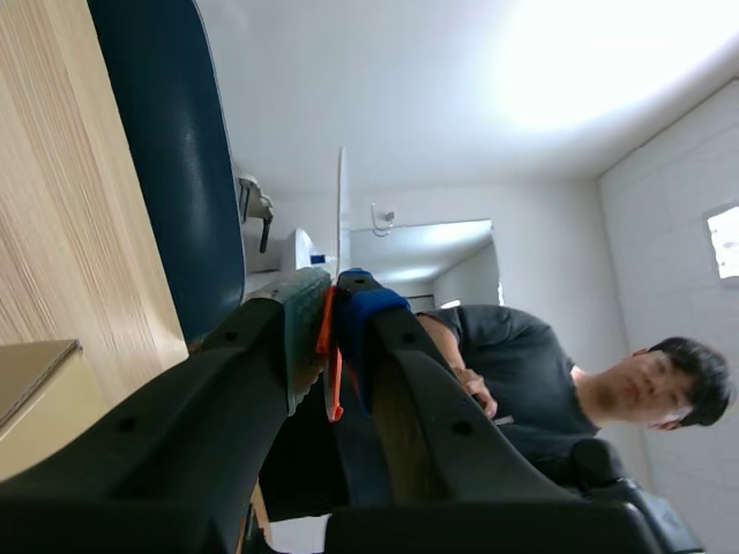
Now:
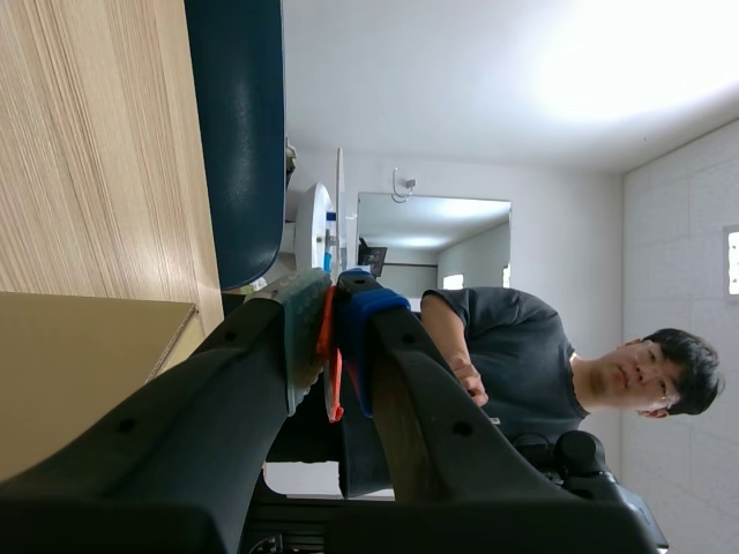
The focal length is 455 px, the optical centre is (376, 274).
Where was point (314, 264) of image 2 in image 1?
hidden
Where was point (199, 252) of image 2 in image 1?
[151, 302]
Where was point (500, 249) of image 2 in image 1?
[491, 270]
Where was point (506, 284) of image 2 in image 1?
[500, 303]
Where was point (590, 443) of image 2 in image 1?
[602, 450]
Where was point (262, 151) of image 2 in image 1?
[210, 194]
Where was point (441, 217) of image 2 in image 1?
[427, 246]
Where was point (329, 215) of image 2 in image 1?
[314, 258]
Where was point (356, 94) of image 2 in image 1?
[322, 136]
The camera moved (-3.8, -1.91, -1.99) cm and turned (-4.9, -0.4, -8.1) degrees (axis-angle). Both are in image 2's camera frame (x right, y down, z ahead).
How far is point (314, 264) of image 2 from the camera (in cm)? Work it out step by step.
Match in image 1: hidden, so can't triangulate
Depth by eye ≈ 239.5 cm
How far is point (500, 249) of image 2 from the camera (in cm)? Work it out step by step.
Match in image 1: (491, 270)
Lens distortion: small
Corrected for the turn = (491, 270) rotated by (4.9, 0.4, 8.1) degrees = (497, 248)
Disparity in x = 497 - 500 = -3 px, too small to triangulate
Depth by eye ≈ 287.1 cm
